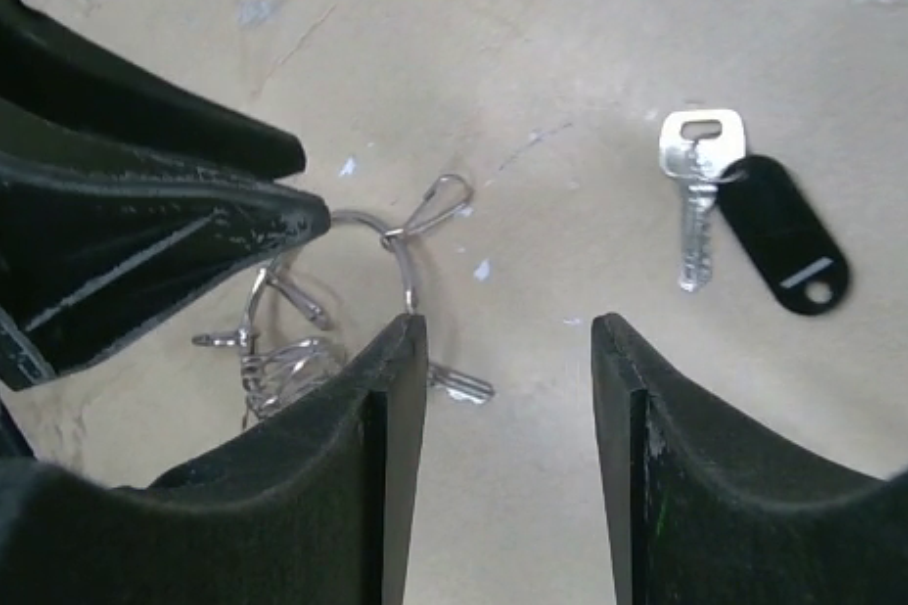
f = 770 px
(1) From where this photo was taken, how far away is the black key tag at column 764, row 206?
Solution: approximately 216 mm
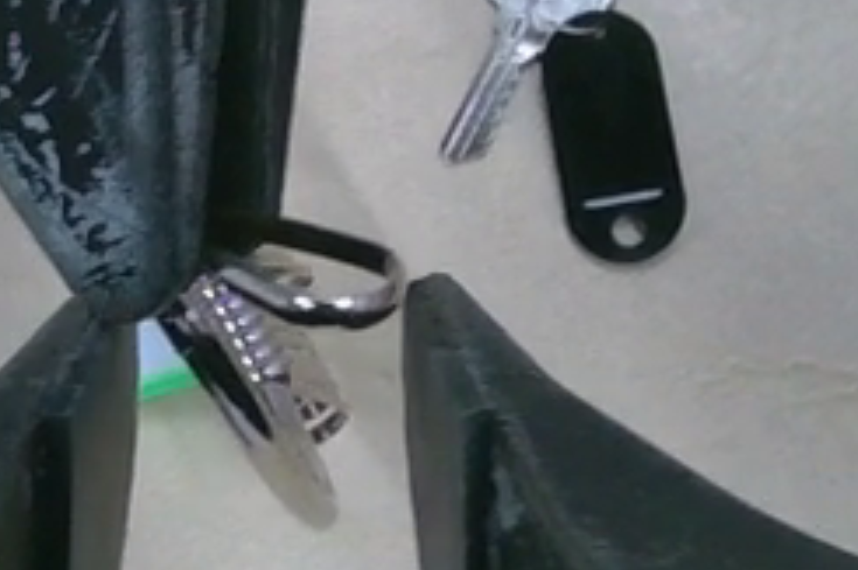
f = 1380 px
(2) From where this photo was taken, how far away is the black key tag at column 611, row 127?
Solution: approximately 259 mm
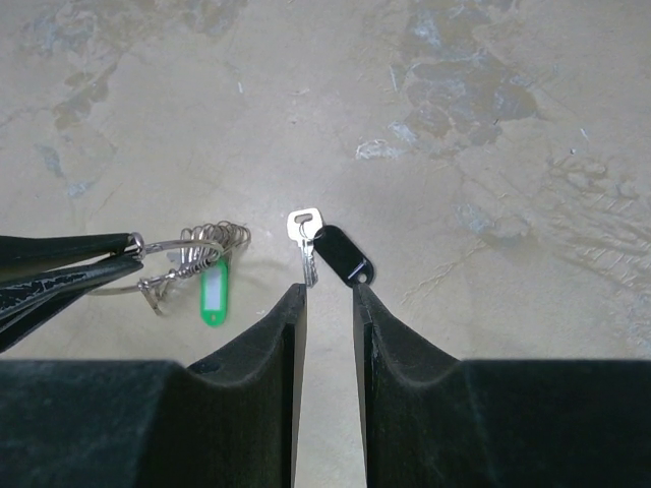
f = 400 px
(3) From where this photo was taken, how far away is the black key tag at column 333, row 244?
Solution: approximately 265 mm
